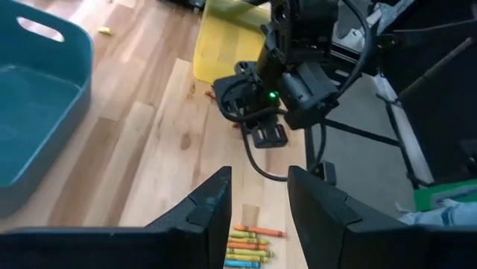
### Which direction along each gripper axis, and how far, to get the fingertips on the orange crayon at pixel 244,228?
left by 0.4 centimeters, down by 22.0 centimeters, forward by 22.4 centimeters

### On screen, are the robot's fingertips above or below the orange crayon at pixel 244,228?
above

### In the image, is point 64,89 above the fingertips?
yes

